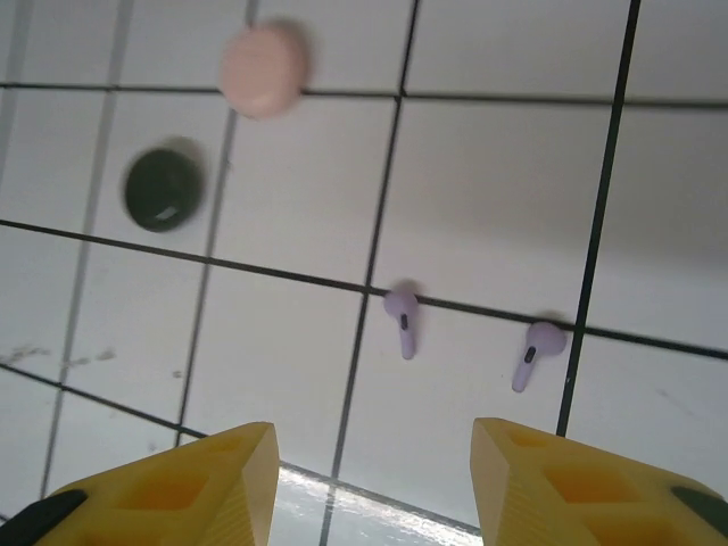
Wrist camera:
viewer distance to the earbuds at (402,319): 20.8 cm
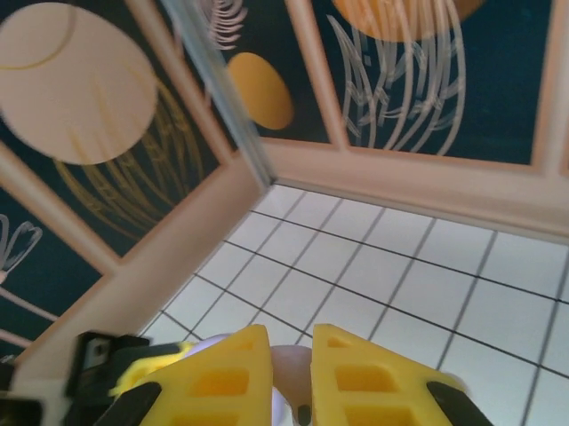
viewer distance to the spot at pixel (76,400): 17.9 cm
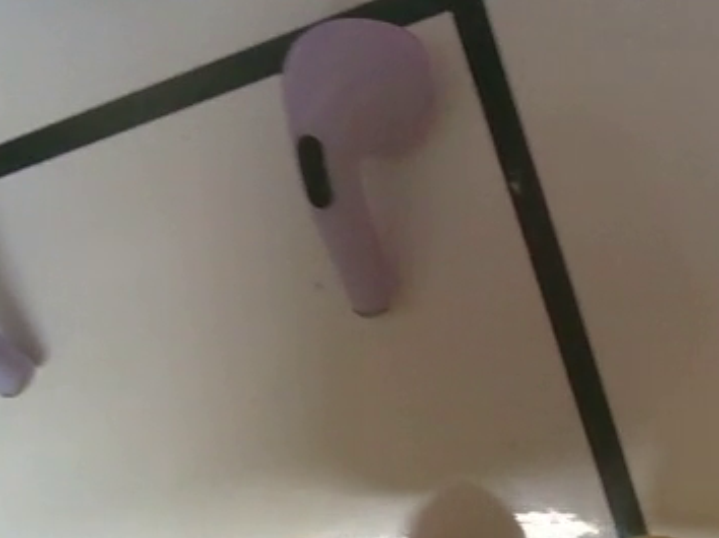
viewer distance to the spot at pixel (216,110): 10.0 cm
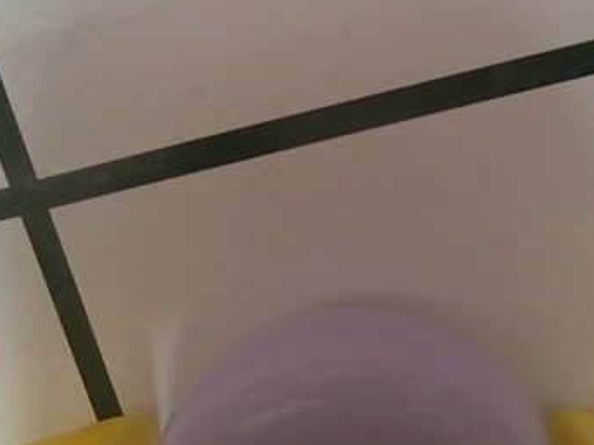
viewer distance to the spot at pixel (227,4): 8.1 cm
